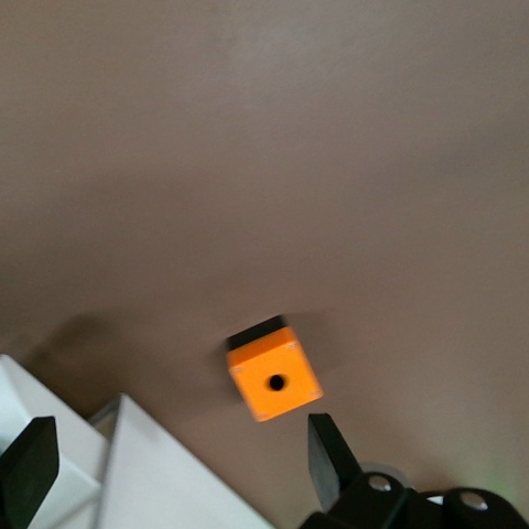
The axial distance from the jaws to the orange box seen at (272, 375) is 28.6 cm.
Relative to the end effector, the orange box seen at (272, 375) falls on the right.
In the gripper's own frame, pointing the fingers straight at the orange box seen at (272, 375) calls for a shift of 8.0 cm right and 9.2 cm down.
